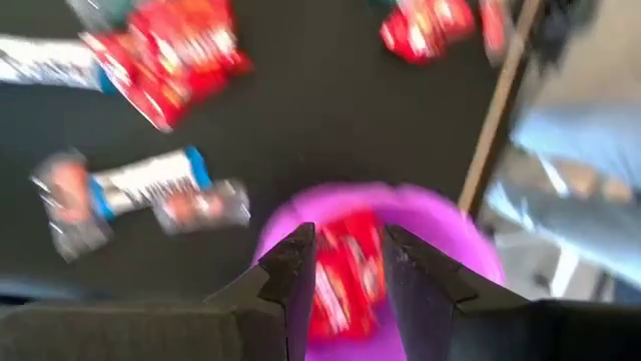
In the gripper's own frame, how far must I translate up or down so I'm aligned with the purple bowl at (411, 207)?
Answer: down by 2.5 cm
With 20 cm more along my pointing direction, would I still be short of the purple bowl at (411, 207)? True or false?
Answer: false
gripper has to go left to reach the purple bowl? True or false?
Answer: false
